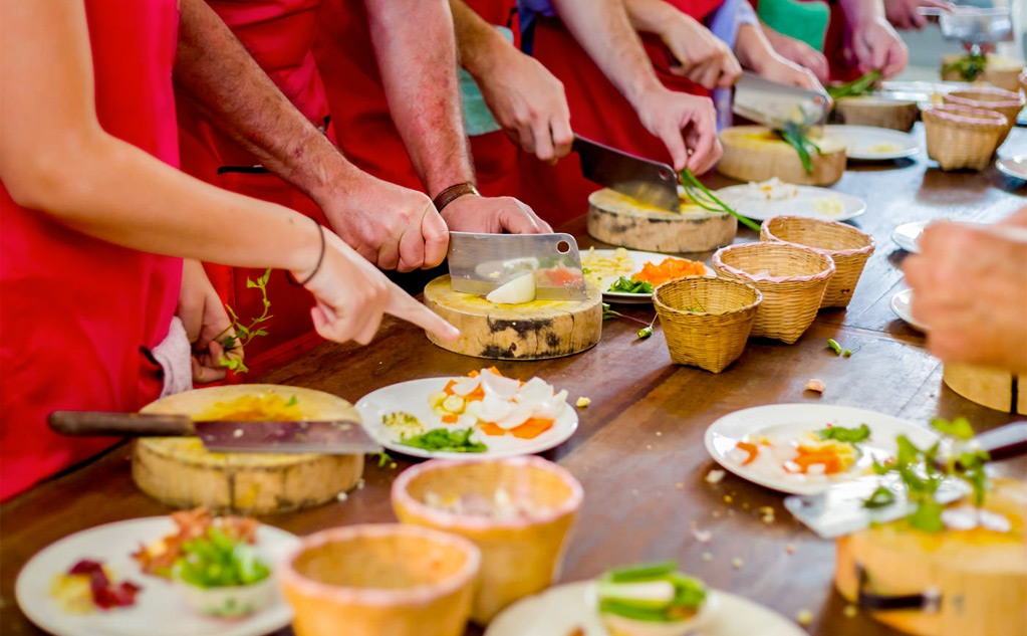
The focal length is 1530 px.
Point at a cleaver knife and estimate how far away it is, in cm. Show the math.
Location: (225, 433)
Edge pixels: (49, 420), (378, 445)
Apparent span = sqrt((378 - 49)^2 + (445 - 420)^2) = 330 px
True span: about 28.7 cm
Depth = focal length * true span / apparent span = 1530 * 28.7 / 330 = 133.1 cm
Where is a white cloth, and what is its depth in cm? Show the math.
Location: (175, 359)
Edge pixels: (174, 316), (176, 393)
Apparent span = sqrt((176 - 174)^2 + (393 - 316)^2) = 77 px
True span: about 7.8 cm
Depth = focal length * true span / apparent span = 1530 * 7.8 / 77 = 155.0 cm
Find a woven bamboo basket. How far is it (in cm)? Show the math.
Location: (497, 539)
Edge pixels: (405, 470), (563, 557)
Apparent span = sqrt((563 - 405)^2 + (557 - 470)^2) = 180 px
True span: about 13.9 cm
Depth = focal length * true span / apparent span = 1530 * 13.9 / 180 = 118.2 cm
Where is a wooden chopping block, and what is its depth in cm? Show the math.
Location: (242, 470)
Edge pixels: (132, 460), (361, 458)
Apparent span = sqrt((361 - 132)^2 + (460 - 458)^2) = 229 px
True span: about 19.8 cm
Depth = focal length * true span / apparent span = 1530 * 19.8 / 229 = 132.3 cm
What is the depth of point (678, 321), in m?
1.65
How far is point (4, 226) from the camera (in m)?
1.41
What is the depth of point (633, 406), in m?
1.58
